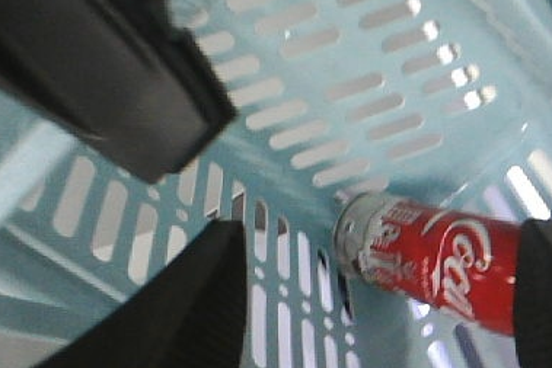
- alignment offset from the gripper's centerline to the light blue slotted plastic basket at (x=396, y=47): 0.010 meters to the right, 0.052 meters down
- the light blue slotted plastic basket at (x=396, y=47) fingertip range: 0.300 meters
